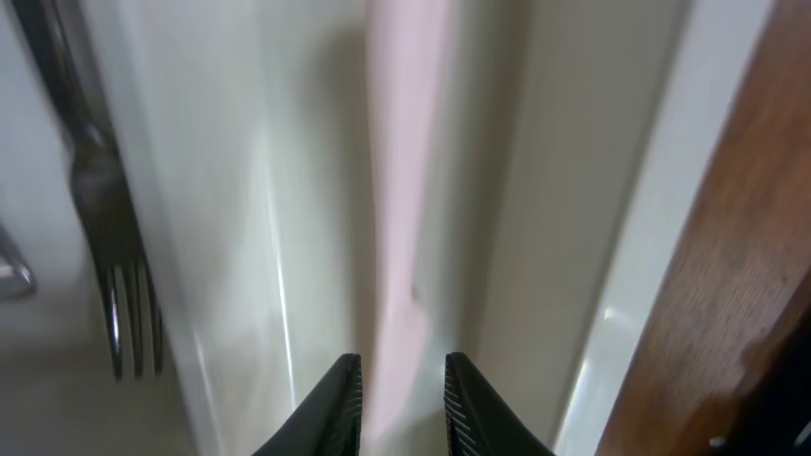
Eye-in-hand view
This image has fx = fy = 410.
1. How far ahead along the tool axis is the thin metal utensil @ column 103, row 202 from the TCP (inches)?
1.5 in
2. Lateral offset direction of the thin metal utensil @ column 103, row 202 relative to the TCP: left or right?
left
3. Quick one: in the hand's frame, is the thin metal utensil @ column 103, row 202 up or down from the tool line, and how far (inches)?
1.1 in up
